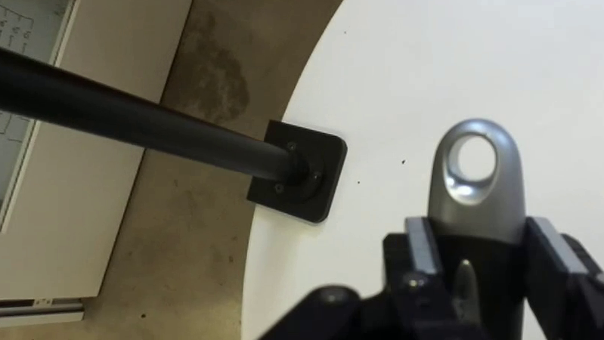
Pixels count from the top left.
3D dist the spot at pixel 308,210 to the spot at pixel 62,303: 1.34 meters
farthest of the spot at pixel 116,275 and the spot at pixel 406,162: the spot at pixel 116,275
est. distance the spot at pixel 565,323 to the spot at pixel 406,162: 0.32 meters
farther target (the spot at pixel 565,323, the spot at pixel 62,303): the spot at pixel 62,303
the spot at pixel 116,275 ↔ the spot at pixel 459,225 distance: 1.61 meters
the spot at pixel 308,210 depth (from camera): 0.48 meters
